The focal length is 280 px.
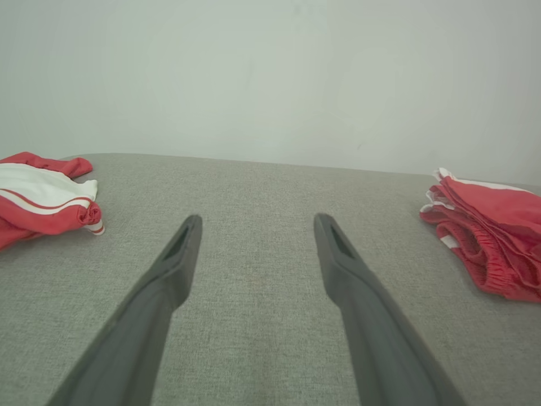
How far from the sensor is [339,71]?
57.3 centimetres

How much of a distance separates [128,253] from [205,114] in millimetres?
427

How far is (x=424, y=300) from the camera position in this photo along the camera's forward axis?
23.6 cm

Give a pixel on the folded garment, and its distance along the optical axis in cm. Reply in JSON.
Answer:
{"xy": [520, 248], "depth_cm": 23.5}

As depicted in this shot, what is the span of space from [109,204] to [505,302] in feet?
1.364

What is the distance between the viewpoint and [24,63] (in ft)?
1.716

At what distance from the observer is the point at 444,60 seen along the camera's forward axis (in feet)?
1.877

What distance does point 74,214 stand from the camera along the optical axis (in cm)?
23.2

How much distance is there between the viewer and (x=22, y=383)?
15.0 centimetres

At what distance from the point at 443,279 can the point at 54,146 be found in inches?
30.85

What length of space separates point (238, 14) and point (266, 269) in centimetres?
49.9

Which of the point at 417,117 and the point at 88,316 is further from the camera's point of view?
the point at 417,117

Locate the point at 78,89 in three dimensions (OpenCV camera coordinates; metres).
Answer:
(-0.408, -0.242, 0.556)

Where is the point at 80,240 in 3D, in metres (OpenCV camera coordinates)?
(-0.186, 0.037, 0.253)

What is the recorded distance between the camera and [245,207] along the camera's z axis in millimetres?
325

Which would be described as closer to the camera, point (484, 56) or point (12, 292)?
point (12, 292)

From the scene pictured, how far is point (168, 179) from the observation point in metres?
0.377

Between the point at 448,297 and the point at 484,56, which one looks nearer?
the point at 448,297
